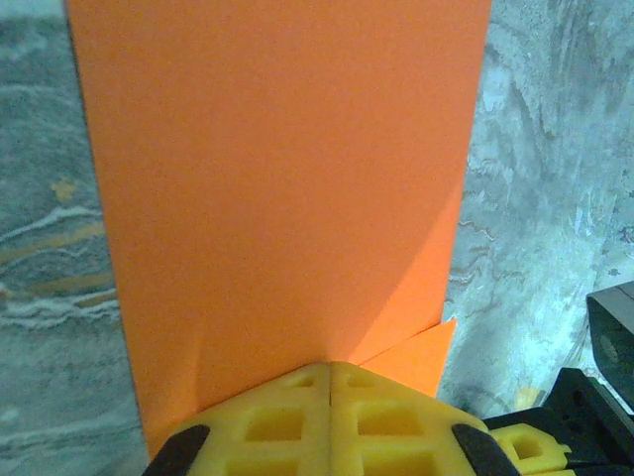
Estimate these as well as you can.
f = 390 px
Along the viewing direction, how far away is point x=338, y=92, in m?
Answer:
about 0.076 meters
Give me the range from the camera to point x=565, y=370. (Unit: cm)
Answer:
about 18.2 centimeters
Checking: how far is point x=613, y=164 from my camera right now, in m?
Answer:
about 0.394 meters
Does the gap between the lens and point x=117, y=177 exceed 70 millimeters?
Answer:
no
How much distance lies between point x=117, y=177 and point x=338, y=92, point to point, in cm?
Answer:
about 4.4 centimeters
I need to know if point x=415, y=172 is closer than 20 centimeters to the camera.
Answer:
yes
